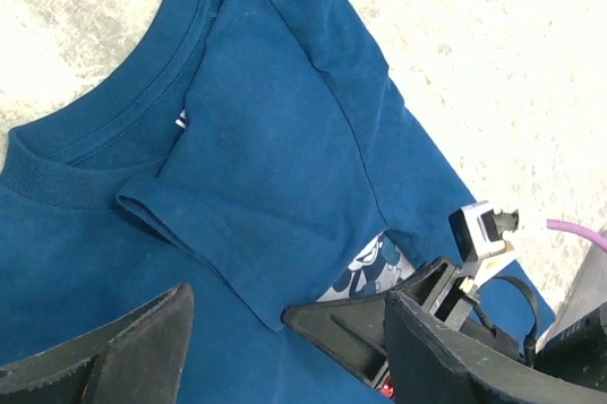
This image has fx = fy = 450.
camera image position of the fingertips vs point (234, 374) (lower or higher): Higher.
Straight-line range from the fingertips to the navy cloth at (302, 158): 0.176 m.
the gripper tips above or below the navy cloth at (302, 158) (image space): Below.
